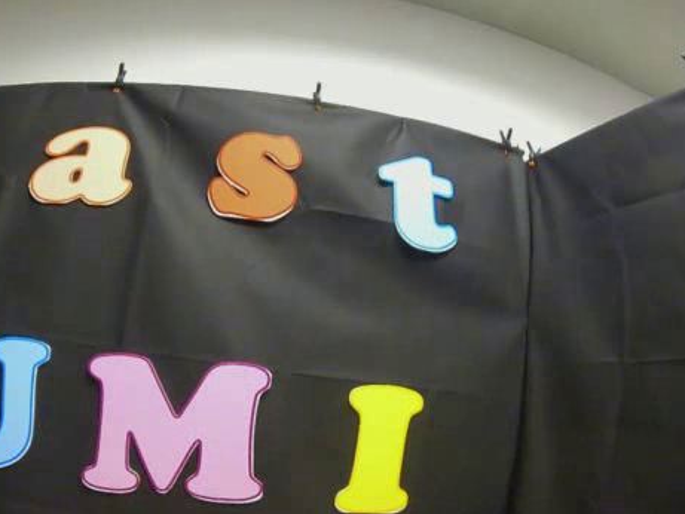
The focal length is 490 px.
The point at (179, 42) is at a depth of 1.436 metres.
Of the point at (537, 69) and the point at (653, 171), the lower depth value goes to the point at (653, 171).
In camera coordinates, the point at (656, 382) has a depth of 0.762 metres.
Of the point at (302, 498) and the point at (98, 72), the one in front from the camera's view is the point at (302, 498).
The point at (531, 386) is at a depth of 1.032 metres.
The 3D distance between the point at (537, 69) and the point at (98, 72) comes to 2.025 metres.
